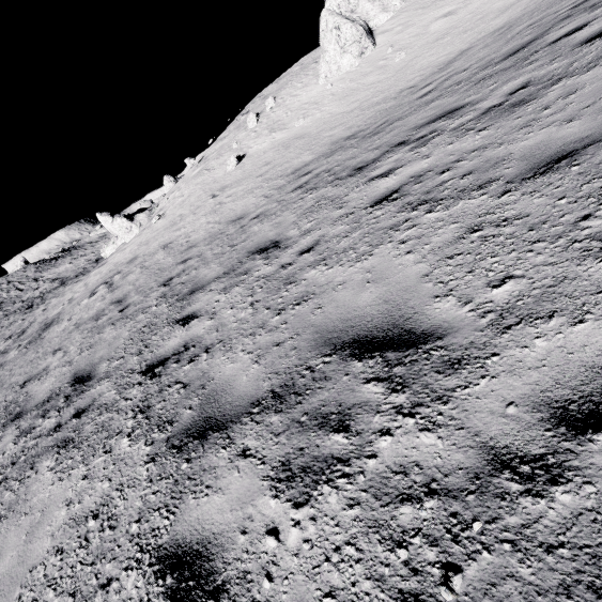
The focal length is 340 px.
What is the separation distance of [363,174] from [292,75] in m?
16.8

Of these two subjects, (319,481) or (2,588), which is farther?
(2,588)

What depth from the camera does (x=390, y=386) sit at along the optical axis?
7.42 ft

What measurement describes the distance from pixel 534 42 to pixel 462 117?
2.94 m

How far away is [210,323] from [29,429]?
12.0 ft

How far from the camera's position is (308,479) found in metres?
2.03

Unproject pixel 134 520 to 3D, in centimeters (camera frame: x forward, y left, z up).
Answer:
(256, 128, -168)

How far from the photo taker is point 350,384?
249 centimetres

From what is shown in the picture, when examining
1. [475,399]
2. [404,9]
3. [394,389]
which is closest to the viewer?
[475,399]

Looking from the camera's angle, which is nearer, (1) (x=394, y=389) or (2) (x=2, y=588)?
(1) (x=394, y=389)

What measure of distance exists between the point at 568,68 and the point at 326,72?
522 inches

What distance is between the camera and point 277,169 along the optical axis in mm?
11782

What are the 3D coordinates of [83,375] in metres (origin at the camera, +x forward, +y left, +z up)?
(6.18, 3.96, -1.37)

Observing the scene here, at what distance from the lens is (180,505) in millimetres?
2426

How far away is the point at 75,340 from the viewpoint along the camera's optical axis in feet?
29.0

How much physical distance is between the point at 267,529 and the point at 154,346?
4202 mm

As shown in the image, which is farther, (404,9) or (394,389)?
(404,9)

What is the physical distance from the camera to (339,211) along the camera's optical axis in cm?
574

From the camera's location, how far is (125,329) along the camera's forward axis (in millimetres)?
7088

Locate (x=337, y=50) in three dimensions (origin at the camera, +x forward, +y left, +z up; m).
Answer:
(15.44, -1.60, 11.03)

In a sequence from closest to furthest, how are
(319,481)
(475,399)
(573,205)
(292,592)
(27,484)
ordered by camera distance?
(292,592)
(475,399)
(319,481)
(573,205)
(27,484)

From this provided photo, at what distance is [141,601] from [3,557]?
7.37 ft

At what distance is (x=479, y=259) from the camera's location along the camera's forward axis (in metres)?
2.76
